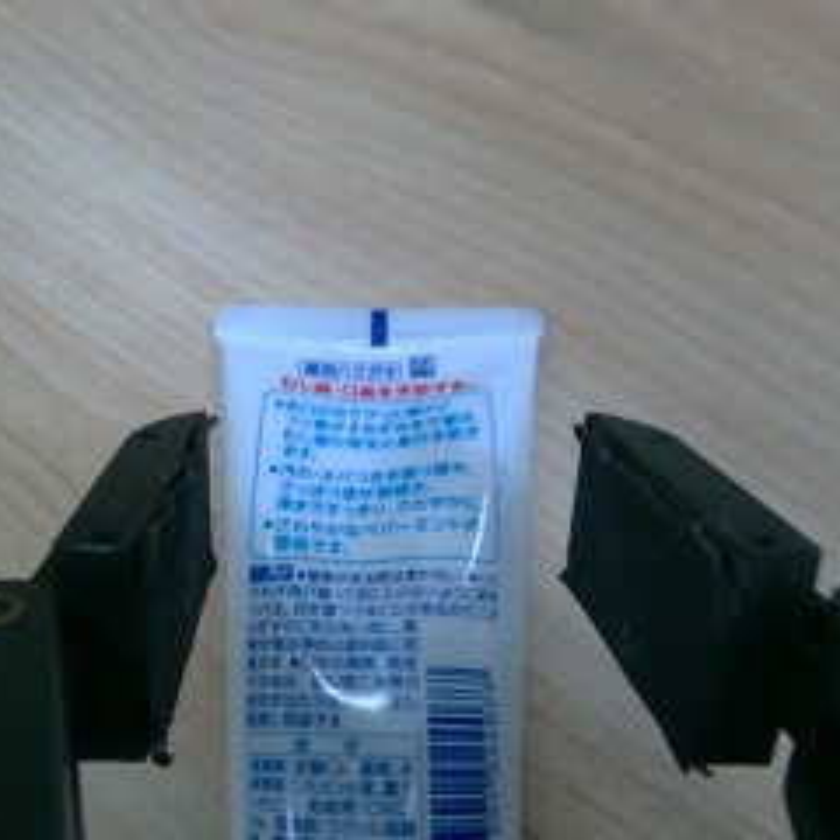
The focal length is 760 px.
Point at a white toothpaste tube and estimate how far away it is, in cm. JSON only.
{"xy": [376, 393], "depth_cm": 14.3}
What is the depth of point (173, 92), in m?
0.17
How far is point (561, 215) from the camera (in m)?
0.16
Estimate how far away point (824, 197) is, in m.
0.15
